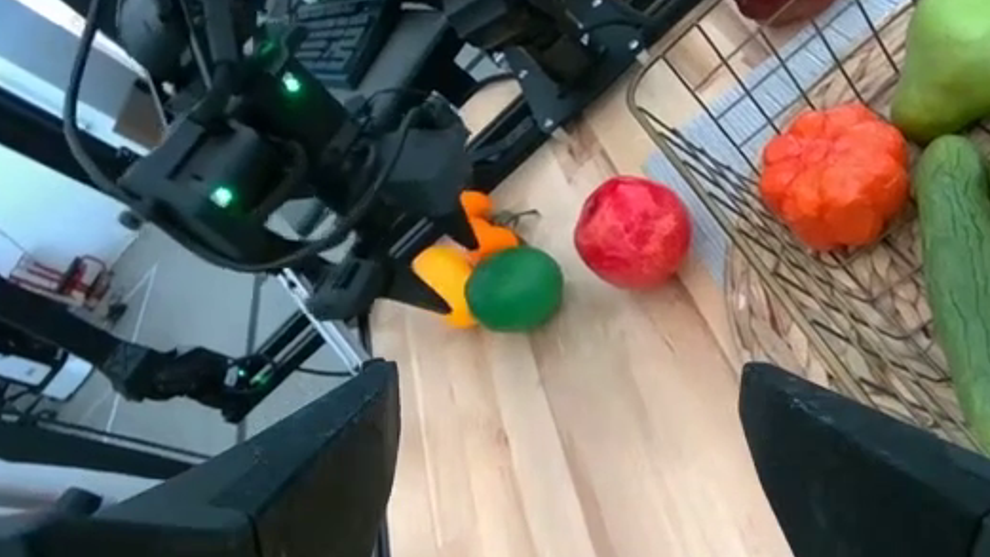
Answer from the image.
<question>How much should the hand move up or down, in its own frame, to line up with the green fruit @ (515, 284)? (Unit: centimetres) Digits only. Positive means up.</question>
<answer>-11.8</answer>
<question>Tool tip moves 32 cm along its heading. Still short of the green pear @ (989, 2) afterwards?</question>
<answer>No</answer>
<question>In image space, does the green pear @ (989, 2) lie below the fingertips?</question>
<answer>No</answer>
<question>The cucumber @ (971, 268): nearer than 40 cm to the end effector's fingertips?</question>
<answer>Yes</answer>
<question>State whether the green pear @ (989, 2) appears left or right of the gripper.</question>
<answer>right</answer>
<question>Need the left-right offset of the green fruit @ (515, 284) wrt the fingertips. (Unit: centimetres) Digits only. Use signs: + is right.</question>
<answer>-1.5</answer>
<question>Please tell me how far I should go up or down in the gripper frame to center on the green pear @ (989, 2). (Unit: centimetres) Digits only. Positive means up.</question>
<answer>7.9</answer>
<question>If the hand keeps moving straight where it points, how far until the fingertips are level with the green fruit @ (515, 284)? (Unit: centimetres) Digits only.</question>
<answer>36.2</answer>
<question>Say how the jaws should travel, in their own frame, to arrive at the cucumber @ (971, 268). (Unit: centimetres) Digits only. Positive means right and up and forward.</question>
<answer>[19.7, -3.7, 16.9]</answer>
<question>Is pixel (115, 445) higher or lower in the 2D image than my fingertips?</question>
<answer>Lower</answer>
